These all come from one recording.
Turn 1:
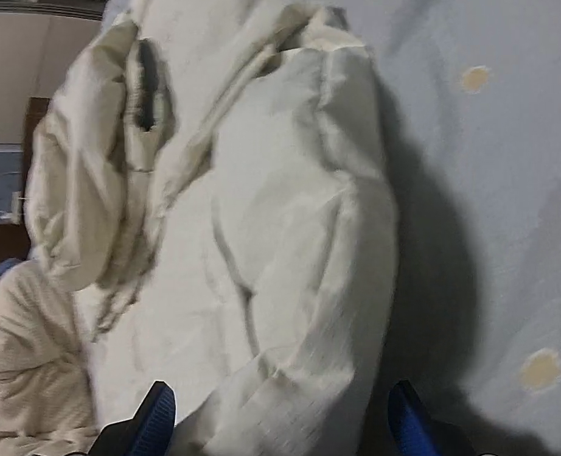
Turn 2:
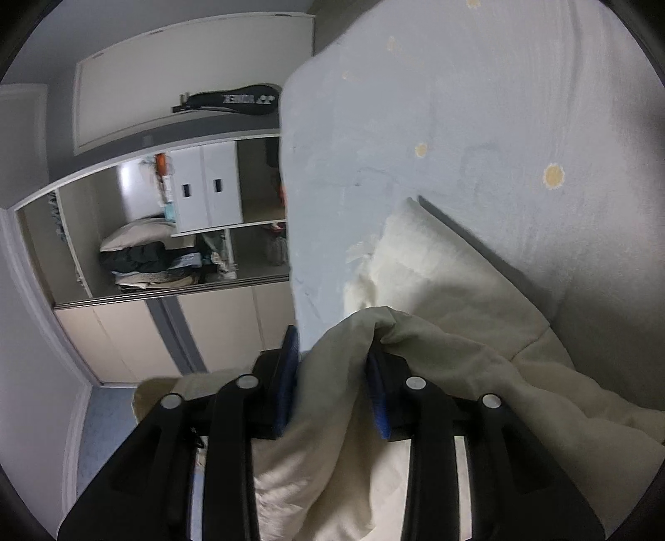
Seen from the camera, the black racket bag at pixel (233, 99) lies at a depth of 131.2 centimetres.
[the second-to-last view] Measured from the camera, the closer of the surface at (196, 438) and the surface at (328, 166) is the surface at (196, 438).
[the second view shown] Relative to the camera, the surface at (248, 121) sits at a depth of 129.8 centimetres.
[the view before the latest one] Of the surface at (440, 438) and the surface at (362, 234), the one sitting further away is the surface at (362, 234).
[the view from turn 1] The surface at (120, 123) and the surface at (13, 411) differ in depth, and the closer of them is the surface at (120, 123).
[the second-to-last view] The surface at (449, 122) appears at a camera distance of 12.9 centimetres.
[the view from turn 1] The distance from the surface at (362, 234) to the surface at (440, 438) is 6.0 centimetres.
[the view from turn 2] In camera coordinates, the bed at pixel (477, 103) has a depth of 10.2 centimetres.
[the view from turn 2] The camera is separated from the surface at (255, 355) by 176.2 centimetres.
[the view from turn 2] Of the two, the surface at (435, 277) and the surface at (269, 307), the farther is the surface at (269, 307).
